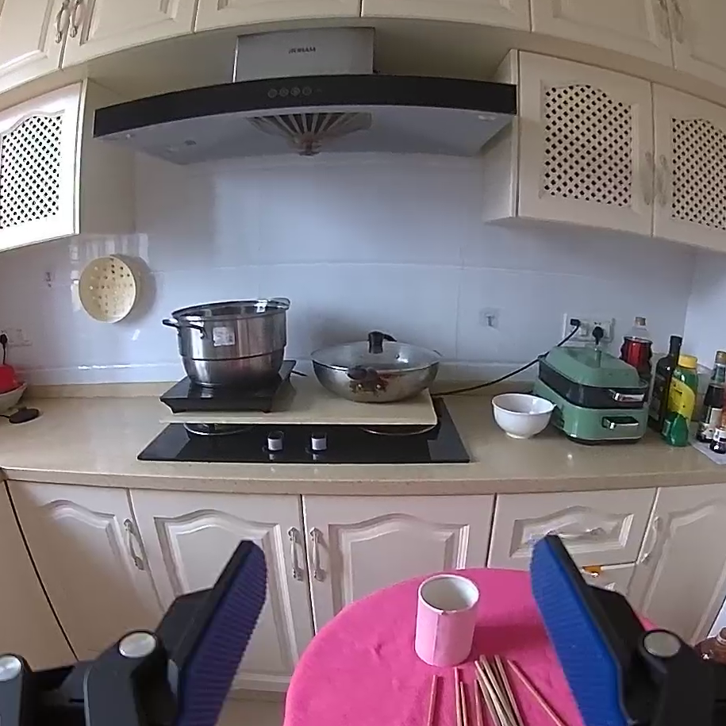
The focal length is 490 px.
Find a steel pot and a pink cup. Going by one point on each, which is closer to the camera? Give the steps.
Steel pot: at (230, 342), depth ≈ 107.6 cm
Pink cup: at (446, 620), depth ≈ 59.1 cm
Compare the depths: 59.1 < 107.6
Closer: pink cup
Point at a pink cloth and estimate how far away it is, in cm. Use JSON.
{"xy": [361, 693], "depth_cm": 57.5}
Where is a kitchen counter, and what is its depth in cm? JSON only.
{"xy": [91, 447], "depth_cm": 107.5}
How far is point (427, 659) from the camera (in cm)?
63.0
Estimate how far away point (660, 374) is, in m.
1.221
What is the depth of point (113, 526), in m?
1.012
